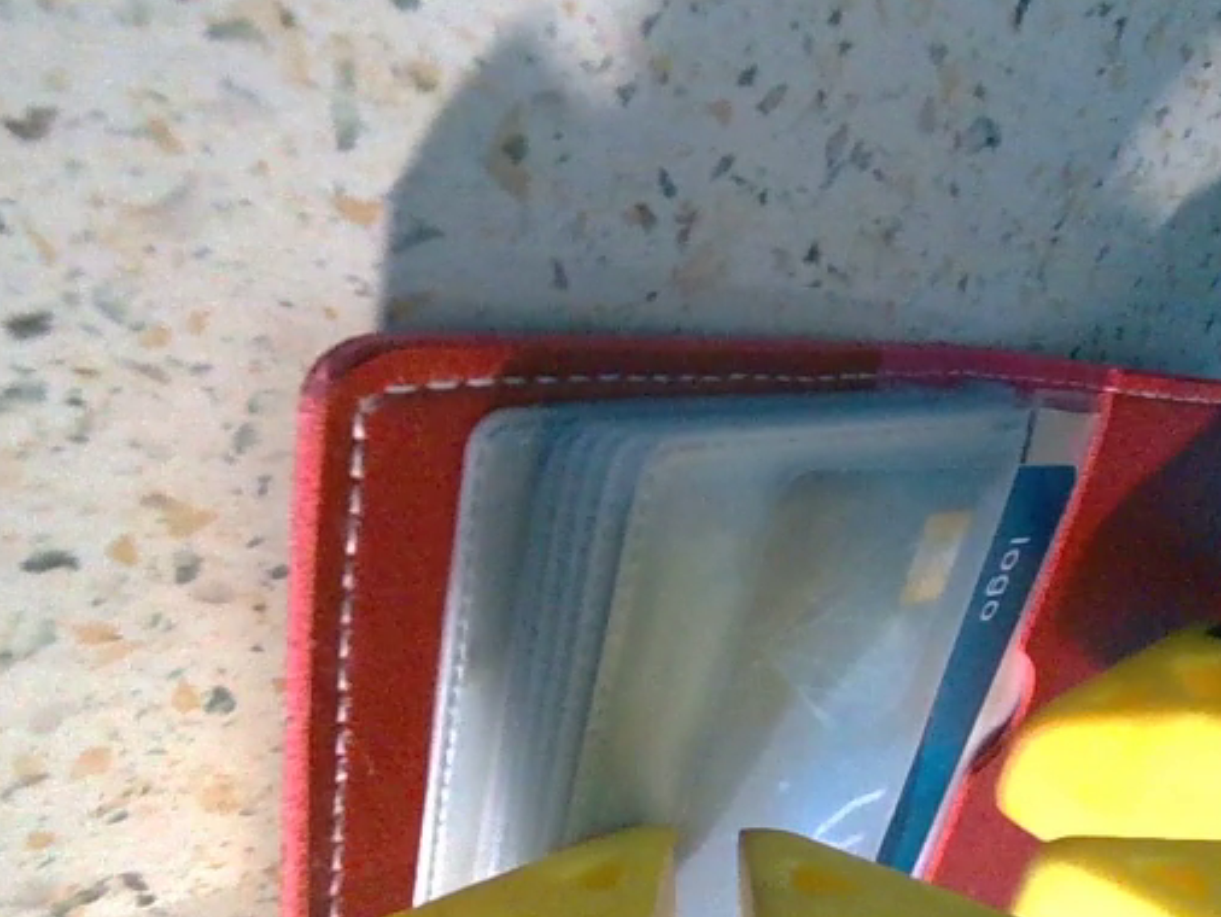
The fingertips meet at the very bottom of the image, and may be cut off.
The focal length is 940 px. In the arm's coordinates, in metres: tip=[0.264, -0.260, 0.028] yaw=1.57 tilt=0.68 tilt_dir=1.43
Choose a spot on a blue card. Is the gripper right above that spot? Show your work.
Blue card: pixel (983, 655)
Where the gripper would land: (683, 854)
Offset right in the image ~ 0.049 m
Offset up in the image ~ 0.000 m
Image right, in the arm's axes = (cos(yaw), sin(yaw)) = (cos(1.57), sin(1.57)) = (0.001, 1.000)
Image up, in the arm's axes = (-sin(yaw), cos(yaw)) = (-1.000, 0.001)
Move = offset right * image right + offset up * image up = 0.049 * (0.001, 1.000) + 0.000 * (-1.000, 0.001) = (0.000, 0.049) m
Goal = tip + move = (0.264, -0.260) + (0.000, 0.049) = (0.264, -0.211) m
Distance to move = sqrt(0.000**2 + 0.049**2) = 0.049 m
Lined up (within 0.02 m)? 0.049 >= 0.02, so no
